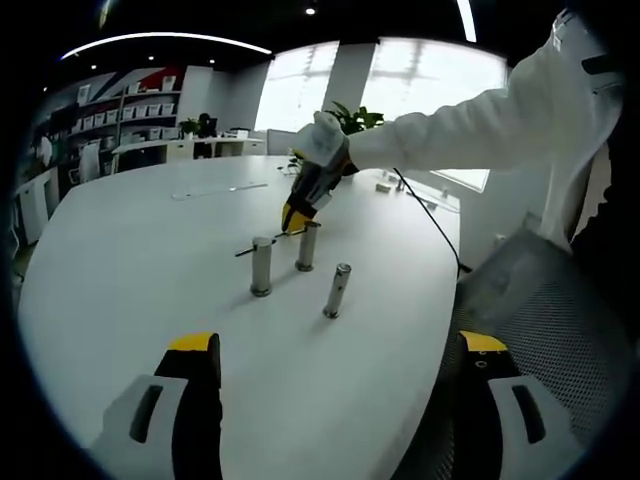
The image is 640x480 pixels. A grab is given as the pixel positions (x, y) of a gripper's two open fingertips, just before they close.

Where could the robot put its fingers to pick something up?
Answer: [[319, 292], [353, 289]]

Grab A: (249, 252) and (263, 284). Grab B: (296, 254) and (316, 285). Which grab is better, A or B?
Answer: A

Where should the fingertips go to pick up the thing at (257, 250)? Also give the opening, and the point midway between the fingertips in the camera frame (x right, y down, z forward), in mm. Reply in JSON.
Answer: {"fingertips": [[242, 261], [276, 274]], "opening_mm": 41, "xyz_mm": [-78, 25, 211]}

